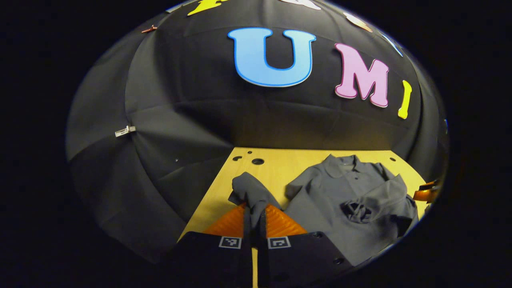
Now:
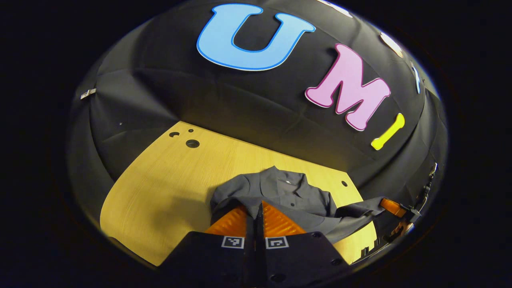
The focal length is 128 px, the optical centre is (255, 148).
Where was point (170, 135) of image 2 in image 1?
[234, 159]
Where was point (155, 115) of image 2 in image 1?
[210, 146]
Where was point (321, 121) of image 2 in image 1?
[355, 110]
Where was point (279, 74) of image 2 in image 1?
[311, 82]
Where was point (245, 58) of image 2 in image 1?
[283, 75]
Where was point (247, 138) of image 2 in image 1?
[303, 145]
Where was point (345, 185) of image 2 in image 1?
[394, 160]
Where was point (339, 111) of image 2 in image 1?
[364, 97]
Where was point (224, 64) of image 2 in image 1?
[269, 84]
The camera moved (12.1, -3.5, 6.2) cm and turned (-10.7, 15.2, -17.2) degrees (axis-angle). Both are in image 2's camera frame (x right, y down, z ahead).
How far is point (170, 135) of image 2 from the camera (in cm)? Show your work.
In image 1: (234, 159)
Lens distortion: too large to triangulate
Depth by eye ~ 45.2 cm
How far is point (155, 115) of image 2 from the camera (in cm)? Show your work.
In image 1: (210, 146)
Lens distortion: too large to triangulate
Depth by eye ~ 42.5 cm
